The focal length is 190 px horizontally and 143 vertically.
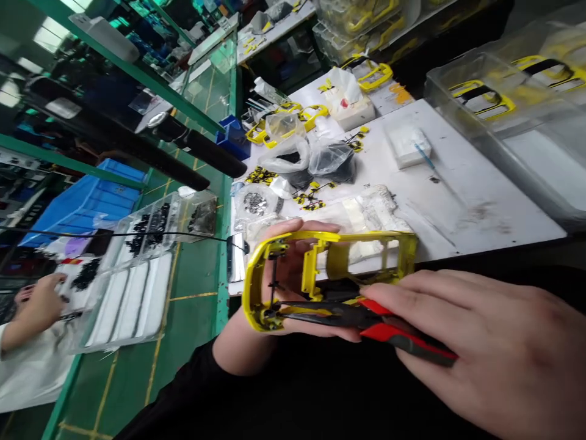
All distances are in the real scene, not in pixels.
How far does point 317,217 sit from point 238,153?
464mm

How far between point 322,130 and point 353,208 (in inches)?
15.25

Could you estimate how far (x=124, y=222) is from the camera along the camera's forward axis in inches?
43.97

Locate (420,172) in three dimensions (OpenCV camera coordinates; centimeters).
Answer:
(25.1, -12.4, 35.6)

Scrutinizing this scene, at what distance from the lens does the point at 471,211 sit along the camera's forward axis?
11.25 inches

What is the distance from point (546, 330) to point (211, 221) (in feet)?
2.241

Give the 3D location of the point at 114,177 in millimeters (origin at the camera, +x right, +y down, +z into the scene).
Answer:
(-892, -281, 1073)

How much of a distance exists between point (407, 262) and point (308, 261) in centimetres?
18.0

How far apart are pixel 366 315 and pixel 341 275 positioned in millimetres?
99

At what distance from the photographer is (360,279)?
9.37 inches

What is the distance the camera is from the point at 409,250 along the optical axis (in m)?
0.263

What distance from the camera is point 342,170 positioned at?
1.379 feet

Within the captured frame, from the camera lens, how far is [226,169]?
2.163 feet

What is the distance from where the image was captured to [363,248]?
13.15 inches

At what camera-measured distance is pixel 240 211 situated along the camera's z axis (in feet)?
1.793

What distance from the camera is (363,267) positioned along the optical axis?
32.7 cm

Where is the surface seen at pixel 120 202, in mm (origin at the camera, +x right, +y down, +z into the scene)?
(-865, -112, 1070)

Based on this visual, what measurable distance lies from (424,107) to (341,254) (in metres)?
0.493
